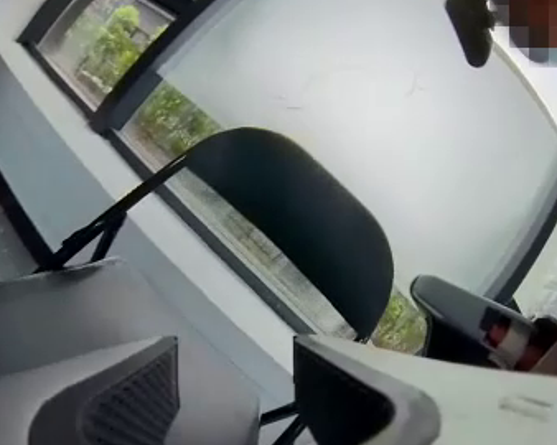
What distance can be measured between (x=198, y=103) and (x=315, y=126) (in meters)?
0.456

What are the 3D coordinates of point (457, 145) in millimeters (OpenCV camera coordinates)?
(719, -294, 885)

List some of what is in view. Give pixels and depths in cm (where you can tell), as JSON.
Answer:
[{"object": "backrest", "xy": [292, 210], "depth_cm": 40.8}, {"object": "window", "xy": [401, 56]}]

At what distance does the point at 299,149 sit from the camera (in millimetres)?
446

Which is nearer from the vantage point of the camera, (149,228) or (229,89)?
(149,228)

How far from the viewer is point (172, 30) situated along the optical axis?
28.57 inches

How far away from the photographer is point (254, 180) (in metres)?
0.401

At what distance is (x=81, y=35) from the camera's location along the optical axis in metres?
0.814

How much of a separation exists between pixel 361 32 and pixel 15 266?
1.481m

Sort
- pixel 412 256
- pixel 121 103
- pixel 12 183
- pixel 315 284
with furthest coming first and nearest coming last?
pixel 412 256
pixel 121 103
pixel 12 183
pixel 315 284

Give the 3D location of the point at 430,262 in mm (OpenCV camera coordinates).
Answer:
(601, 158, 924)

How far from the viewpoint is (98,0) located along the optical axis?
2.618ft

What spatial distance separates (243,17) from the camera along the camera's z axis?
0.836 metres

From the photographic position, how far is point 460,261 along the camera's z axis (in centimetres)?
92.4

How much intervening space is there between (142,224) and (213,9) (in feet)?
2.854

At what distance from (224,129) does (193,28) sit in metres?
0.427

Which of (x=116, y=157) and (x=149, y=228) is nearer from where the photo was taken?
(x=149, y=228)

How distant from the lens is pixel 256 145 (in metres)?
0.416
